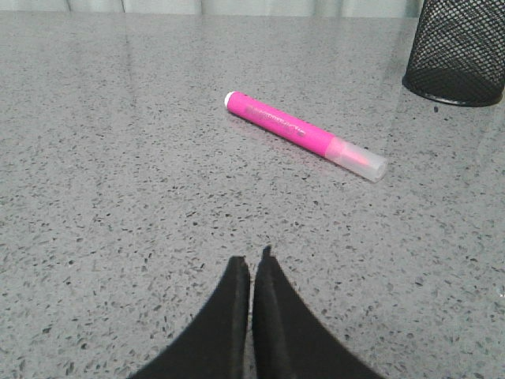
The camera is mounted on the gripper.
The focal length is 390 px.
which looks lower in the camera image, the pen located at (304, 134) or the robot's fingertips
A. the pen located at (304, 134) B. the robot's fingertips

B. the robot's fingertips

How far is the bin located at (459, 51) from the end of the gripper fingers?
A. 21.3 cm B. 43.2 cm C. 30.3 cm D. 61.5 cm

C. 30.3 cm

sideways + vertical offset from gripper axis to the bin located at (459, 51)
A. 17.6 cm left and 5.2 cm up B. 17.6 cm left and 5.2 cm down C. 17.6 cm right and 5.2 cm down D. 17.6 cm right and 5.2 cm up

D. 17.6 cm right and 5.2 cm up

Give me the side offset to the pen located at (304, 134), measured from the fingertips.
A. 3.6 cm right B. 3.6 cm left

A. 3.6 cm right

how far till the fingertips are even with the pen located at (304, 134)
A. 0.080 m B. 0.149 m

B. 0.149 m

